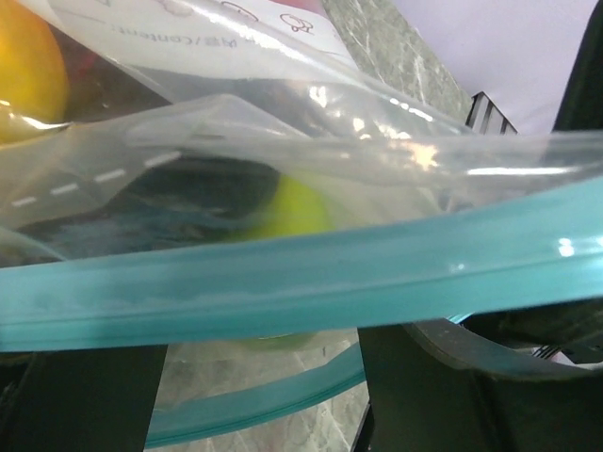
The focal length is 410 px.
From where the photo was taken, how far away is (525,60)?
1.486ft

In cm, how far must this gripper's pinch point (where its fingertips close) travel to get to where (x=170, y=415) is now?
8.4

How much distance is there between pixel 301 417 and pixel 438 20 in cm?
43.1

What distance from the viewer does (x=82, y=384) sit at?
7.6 cm

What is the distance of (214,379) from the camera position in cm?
19.6

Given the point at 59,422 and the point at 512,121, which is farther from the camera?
the point at 512,121

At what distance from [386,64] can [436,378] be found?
14.61 inches

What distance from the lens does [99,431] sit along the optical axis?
0.084 m

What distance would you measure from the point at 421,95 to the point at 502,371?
393 mm

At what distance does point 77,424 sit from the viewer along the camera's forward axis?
0.075 m

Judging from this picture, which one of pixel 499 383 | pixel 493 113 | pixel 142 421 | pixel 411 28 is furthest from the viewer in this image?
pixel 493 113

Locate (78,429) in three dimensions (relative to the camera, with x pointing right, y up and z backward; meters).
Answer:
(-0.043, -0.039, -0.075)

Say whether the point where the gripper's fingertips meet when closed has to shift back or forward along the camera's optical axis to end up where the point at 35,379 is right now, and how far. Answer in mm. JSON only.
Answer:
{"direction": "back", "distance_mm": 88}

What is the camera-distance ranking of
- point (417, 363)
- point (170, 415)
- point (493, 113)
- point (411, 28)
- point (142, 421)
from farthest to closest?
point (493, 113), point (411, 28), point (170, 415), point (142, 421), point (417, 363)

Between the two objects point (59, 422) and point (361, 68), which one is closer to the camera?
point (59, 422)

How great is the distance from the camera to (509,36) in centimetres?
44.1

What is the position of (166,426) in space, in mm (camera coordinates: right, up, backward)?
(-59, -87, -172)

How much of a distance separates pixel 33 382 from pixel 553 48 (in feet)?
1.725

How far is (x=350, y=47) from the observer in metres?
0.362

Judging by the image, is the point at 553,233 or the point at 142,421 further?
the point at 142,421

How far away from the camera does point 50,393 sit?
0.214ft

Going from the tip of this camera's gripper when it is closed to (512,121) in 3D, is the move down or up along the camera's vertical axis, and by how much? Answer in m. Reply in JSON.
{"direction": "up", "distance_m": 0.147}

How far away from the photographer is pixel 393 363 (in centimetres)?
9.7

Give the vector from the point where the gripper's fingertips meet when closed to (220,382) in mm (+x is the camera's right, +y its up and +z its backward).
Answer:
(-26, -58, -48)

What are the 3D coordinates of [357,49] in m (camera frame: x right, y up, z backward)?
(0.050, 0.159, -0.368)

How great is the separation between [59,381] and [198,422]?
0.125 metres

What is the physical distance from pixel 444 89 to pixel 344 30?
0.141m
